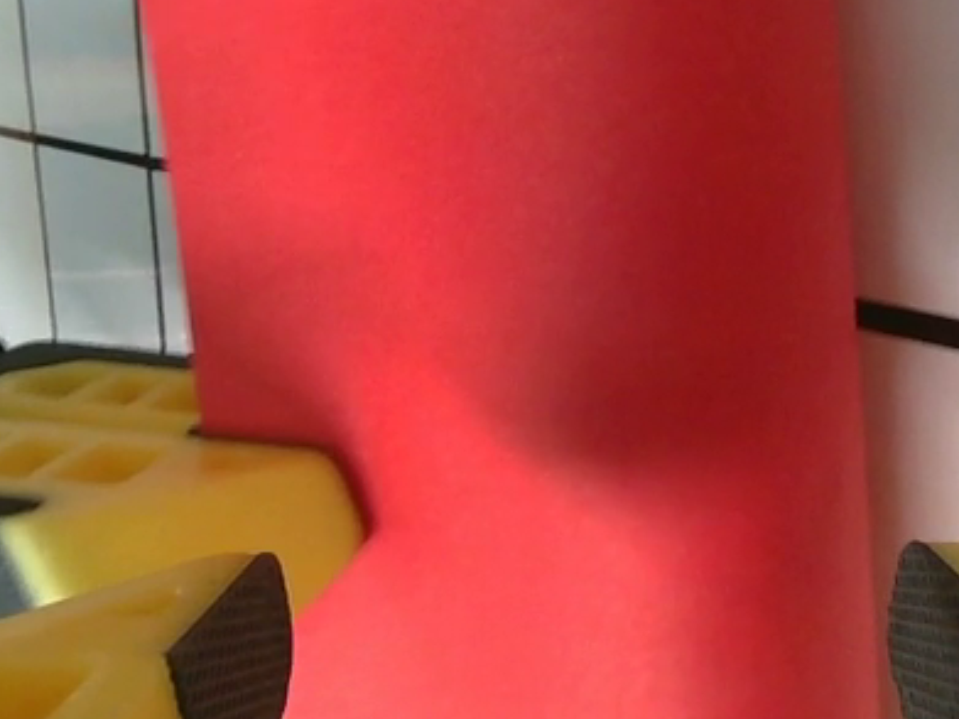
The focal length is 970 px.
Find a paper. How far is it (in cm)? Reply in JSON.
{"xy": [523, 133], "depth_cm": 10.4}
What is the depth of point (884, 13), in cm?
11.3
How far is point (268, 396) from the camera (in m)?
0.131
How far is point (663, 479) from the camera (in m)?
0.105
